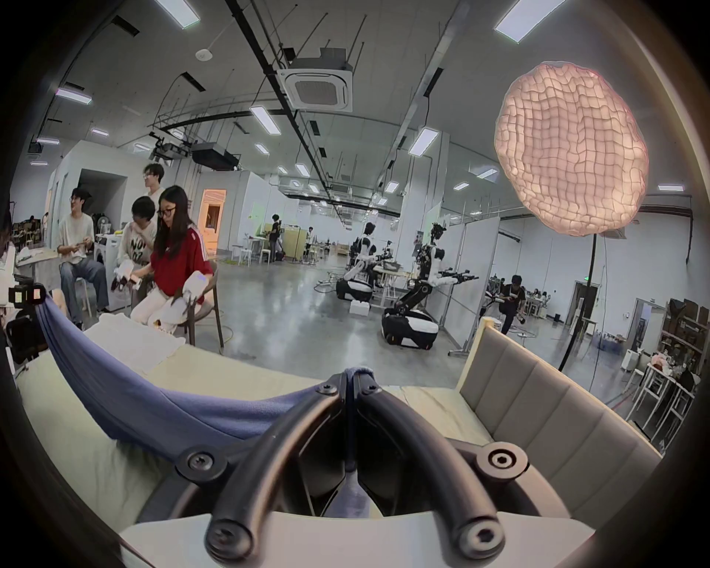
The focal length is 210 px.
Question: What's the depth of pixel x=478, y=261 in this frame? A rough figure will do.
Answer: around 242 centimetres

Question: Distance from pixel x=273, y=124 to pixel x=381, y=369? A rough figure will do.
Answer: around 491 centimetres

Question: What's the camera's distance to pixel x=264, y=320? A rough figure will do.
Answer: around 245 centimetres

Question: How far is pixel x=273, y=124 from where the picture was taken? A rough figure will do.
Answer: around 342 centimetres

